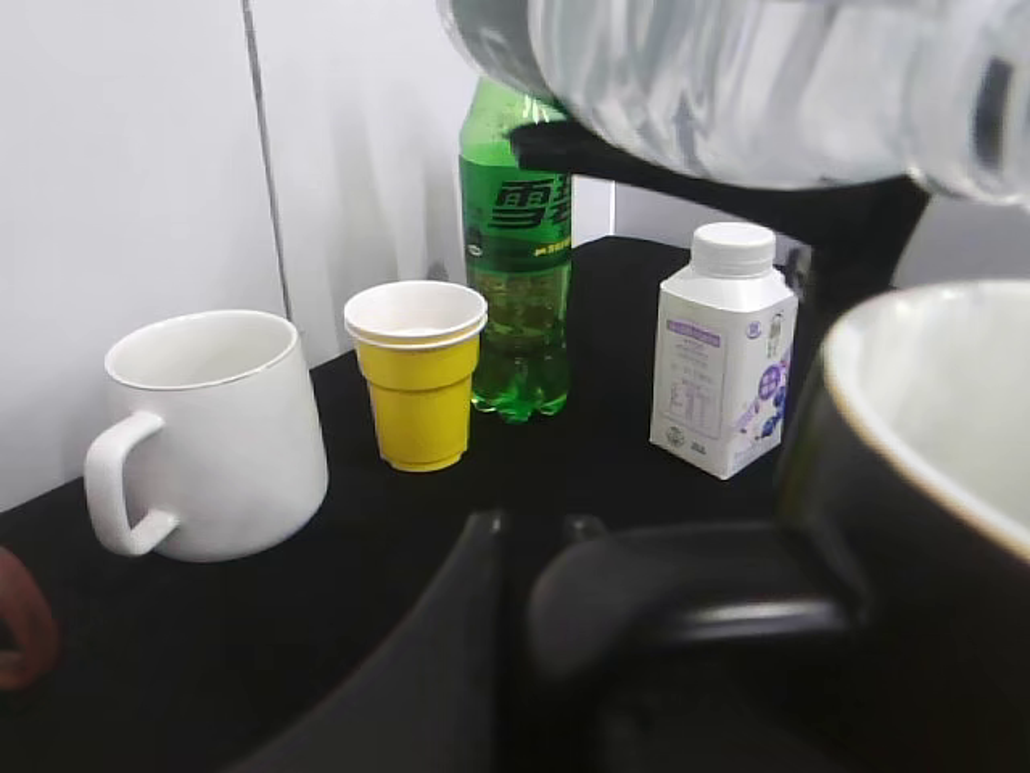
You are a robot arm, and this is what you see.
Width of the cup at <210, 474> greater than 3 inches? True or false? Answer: true
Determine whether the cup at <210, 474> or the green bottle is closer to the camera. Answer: the cup
